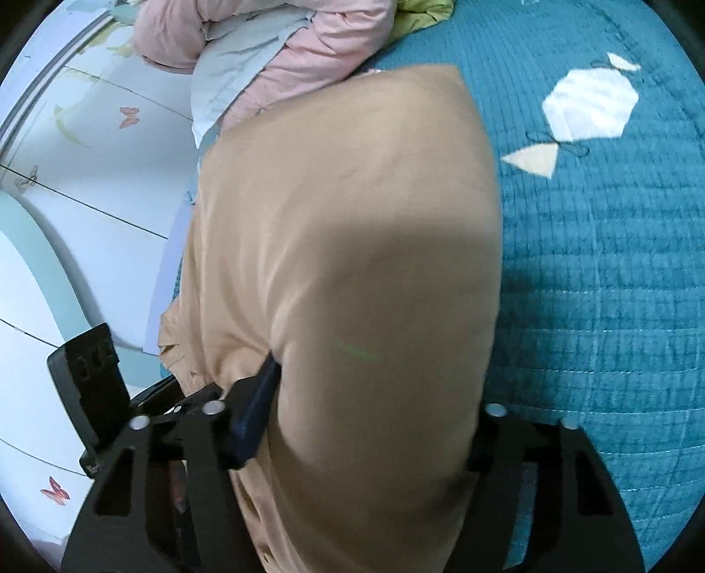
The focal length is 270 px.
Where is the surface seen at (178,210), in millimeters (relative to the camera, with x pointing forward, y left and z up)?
(657, 514, 227)

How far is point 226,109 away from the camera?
15.08 inches

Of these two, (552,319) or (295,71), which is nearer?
(552,319)

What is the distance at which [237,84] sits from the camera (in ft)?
1.114

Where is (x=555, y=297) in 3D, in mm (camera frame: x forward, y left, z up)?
(103, -96, -5)

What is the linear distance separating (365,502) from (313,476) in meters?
0.019

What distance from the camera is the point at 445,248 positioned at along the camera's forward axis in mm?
75

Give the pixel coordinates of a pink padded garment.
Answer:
[282, 53]

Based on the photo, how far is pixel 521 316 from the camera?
0.113m

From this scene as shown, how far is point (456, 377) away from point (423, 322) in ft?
0.065

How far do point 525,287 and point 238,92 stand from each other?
19.75 inches

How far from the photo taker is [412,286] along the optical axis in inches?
2.94

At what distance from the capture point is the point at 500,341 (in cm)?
11.7

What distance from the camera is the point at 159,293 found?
1.991 feet

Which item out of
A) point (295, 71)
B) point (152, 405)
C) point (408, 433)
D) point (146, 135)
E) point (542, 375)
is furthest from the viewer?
point (146, 135)

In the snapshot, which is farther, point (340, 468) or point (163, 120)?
point (163, 120)

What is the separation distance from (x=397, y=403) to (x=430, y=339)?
2.1 cm

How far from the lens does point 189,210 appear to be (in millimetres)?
672
